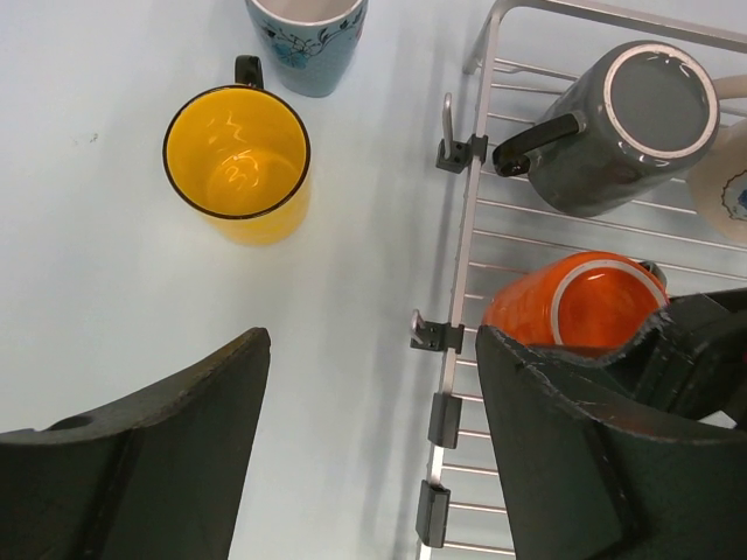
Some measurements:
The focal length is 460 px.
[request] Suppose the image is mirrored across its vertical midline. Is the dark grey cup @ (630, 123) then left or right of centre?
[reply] left
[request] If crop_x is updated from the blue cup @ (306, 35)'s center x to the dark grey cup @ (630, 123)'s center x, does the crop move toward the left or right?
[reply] right
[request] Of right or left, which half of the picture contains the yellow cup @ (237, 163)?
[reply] left
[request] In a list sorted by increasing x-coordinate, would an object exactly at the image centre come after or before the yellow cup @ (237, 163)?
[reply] after
